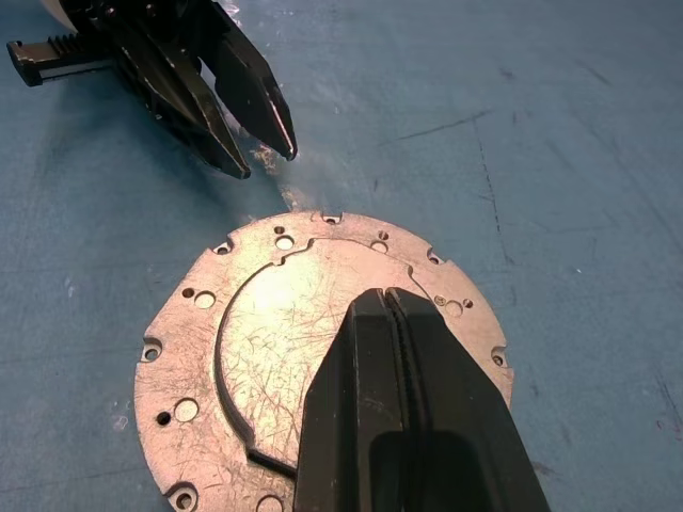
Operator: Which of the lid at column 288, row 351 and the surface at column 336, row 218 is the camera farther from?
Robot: the surface at column 336, row 218
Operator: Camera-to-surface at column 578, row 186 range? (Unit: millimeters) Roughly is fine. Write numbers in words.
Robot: two hundred eight millimetres
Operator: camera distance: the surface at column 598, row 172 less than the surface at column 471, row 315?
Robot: nope
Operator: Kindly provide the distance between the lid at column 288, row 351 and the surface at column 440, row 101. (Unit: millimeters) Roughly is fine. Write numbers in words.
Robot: one hundred eighty-five millimetres
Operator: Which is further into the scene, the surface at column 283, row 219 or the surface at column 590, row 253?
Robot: the surface at column 590, row 253
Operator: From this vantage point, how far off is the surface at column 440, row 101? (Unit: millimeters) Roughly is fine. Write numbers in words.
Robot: two hundred thirty-three millimetres
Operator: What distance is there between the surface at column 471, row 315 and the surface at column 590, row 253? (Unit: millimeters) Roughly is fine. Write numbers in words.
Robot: one hundred five millimetres
